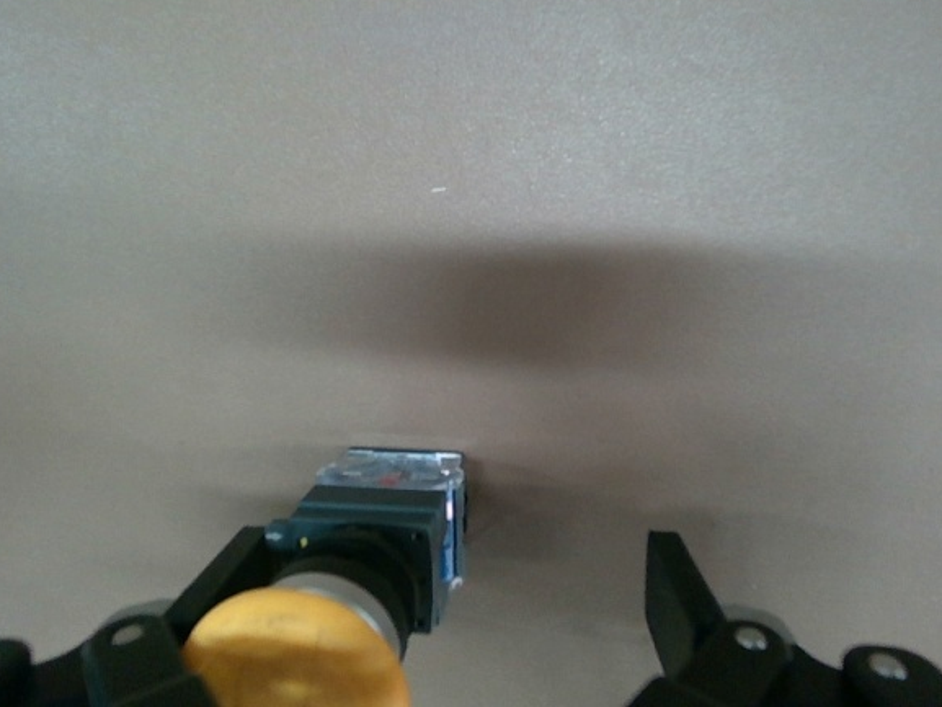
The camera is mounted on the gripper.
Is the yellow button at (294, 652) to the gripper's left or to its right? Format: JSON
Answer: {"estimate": "left"}
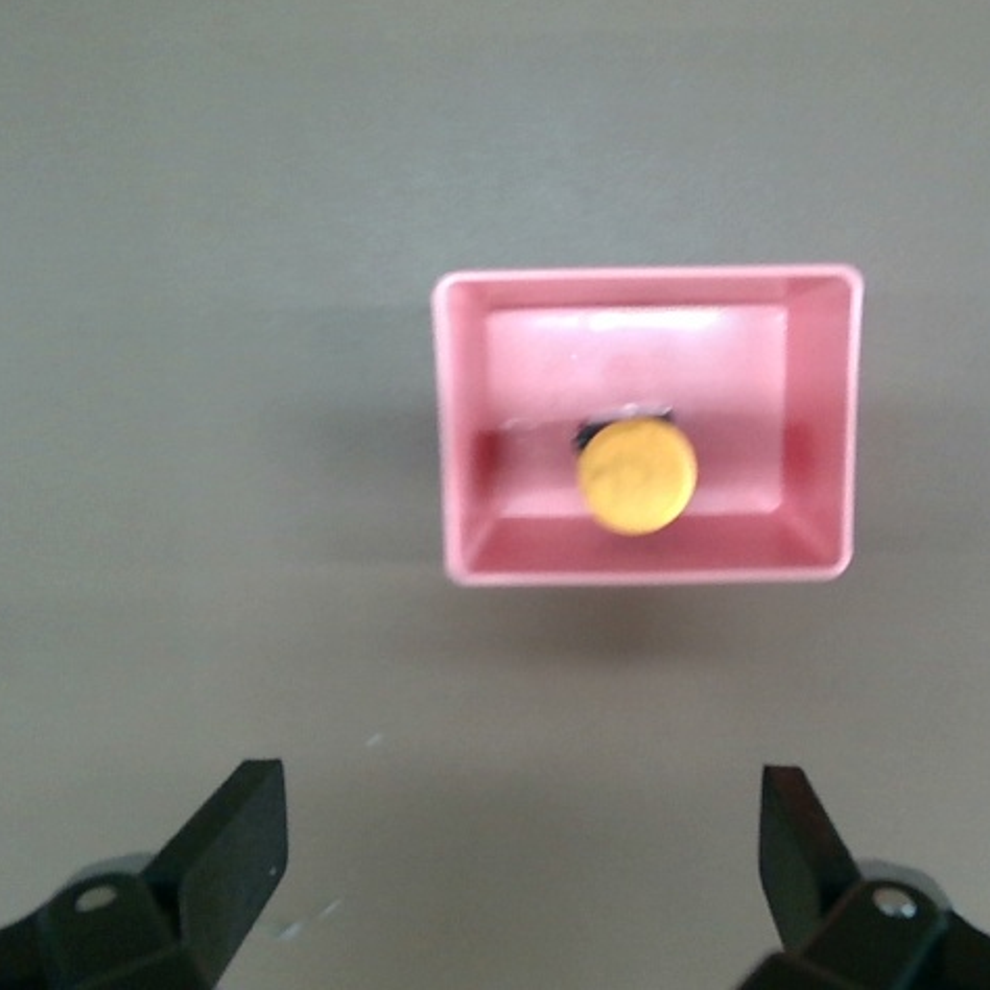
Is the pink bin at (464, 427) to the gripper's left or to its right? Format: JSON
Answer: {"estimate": "left"}
